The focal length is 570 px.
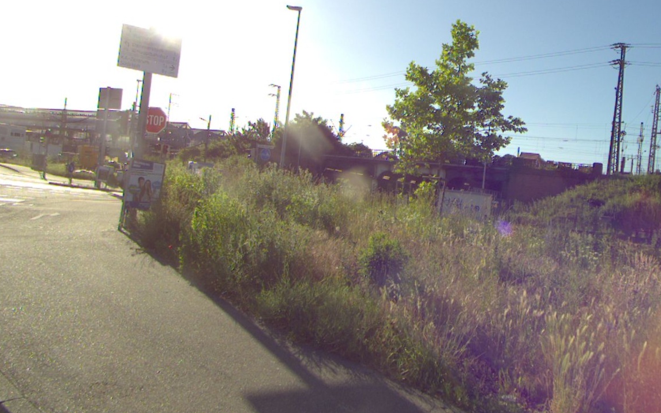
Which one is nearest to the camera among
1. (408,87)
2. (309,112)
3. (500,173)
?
(408,87)

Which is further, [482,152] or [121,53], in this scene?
[482,152]

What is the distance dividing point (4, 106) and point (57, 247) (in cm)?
5763

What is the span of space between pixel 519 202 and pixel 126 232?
43.2m

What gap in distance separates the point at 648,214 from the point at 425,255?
3667 centimetres

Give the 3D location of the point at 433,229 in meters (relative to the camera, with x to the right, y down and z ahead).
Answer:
(1.83, 0.39, 9.90)

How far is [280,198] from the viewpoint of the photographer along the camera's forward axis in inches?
476

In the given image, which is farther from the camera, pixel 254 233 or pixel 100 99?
pixel 100 99

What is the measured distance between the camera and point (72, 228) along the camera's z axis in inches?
427

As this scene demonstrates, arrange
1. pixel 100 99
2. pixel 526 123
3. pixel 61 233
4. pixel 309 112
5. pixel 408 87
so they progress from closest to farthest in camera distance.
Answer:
pixel 61 233 < pixel 526 123 < pixel 408 87 < pixel 100 99 < pixel 309 112

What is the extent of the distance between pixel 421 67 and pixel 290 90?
9101 millimetres

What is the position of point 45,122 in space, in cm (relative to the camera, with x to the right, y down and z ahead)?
(-2762, -802, 6112)

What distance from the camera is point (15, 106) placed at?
5943 centimetres

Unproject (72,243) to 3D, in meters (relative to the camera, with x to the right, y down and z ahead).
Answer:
(-3.74, 0.51, 9.16)

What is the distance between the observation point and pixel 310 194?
38.3 feet

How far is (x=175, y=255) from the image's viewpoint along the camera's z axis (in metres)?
8.07

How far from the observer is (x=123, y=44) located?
10743 millimetres

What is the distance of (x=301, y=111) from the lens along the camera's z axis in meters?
68.4

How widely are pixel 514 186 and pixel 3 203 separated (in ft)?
141

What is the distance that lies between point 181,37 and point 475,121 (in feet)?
29.7

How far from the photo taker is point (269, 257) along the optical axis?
6282 mm

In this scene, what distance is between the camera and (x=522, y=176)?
165 ft

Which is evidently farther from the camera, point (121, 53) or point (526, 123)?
point (526, 123)
